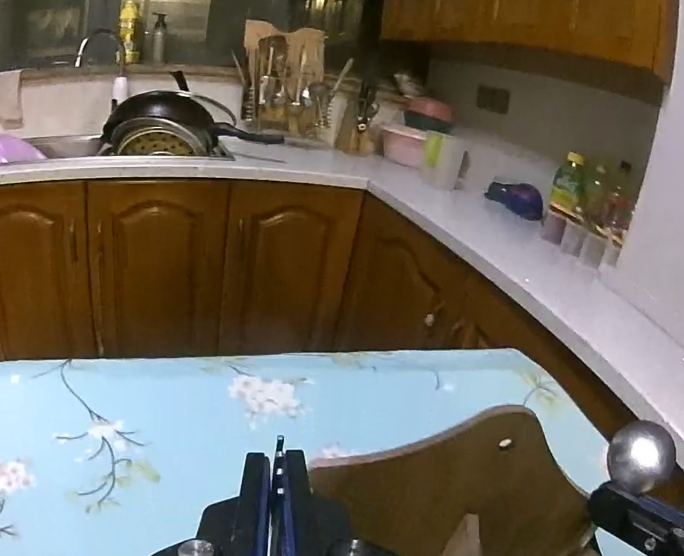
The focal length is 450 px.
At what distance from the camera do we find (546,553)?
0.550 ft

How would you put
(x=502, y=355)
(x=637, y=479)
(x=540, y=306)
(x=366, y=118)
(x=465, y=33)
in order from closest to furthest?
1. (x=637, y=479)
2. (x=502, y=355)
3. (x=540, y=306)
4. (x=465, y=33)
5. (x=366, y=118)

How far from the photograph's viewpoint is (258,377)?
1.367 feet

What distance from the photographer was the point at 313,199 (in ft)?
3.81

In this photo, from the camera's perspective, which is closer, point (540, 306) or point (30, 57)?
point (540, 306)

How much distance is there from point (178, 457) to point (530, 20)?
1191mm

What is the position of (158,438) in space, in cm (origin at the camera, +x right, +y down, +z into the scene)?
(-14.5, 12.6, 32.0)

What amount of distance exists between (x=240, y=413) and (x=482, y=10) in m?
1.26

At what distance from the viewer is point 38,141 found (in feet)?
3.95

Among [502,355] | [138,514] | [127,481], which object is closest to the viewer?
[138,514]

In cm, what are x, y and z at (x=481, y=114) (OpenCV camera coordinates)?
(53.2, -61.8, 154.8)

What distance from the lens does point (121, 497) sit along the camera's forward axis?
0.26 meters

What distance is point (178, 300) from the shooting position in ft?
3.76

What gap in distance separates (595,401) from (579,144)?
0.90 metres

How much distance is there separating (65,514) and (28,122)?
4.888 feet

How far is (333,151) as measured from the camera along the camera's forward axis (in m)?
1.54

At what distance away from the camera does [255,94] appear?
51.95 inches

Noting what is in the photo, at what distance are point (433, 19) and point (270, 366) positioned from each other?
136.1 centimetres

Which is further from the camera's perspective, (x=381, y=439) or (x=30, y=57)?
(x=30, y=57)

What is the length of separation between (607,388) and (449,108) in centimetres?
126.9

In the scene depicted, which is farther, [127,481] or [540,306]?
[540,306]

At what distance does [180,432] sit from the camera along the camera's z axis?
331 millimetres

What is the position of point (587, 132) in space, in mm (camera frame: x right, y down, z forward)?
(721, -441, 1122)
